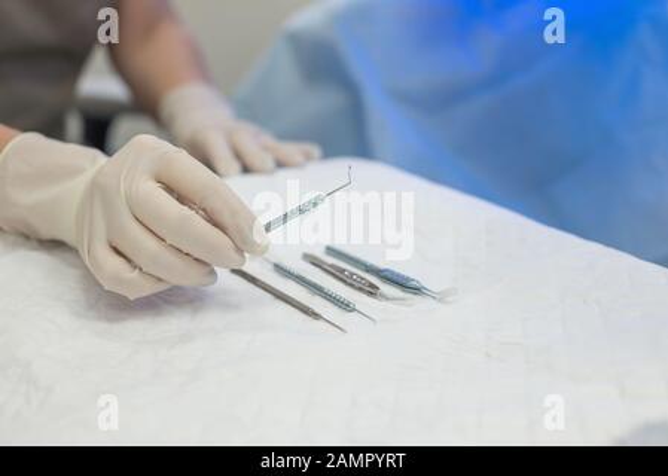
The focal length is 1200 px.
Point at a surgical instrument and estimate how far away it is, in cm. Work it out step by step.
Position in the image: (390, 275)
Endpoints: (325, 249), (447, 298)
Apparent size = sqrt((447 - 325)^2 + (298 - 249)^2) = 131 px
Real size: about 10.4 cm
Distance = focal length * real size / apparent size = 1200 * 10.4 / 131 = 95.3 cm
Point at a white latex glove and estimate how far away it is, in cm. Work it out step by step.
Position in the image: (225, 134)
Endpoints: (159, 104), (317, 158)
Apparent size = sqrt((317 - 159)^2 + (158 - 104)^2) = 167 px
Real size: about 18.1 cm
Distance = focal length * real size / apparent size = 1200 * 18.1 / 167 = 130.1 cm
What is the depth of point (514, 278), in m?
0.961
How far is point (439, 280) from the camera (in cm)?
96.9
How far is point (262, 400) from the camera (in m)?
0.807
